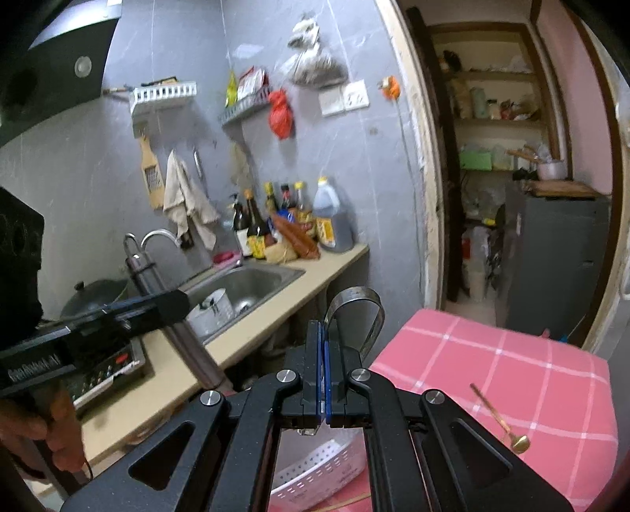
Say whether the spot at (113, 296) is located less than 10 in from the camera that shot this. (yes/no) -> no
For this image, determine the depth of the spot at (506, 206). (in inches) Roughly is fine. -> 41
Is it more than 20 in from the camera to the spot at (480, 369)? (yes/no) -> no
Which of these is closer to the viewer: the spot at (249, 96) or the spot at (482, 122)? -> spot at (249, 96)
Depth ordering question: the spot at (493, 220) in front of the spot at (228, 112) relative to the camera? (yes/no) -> no
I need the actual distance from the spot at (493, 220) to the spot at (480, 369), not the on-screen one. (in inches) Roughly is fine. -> 66
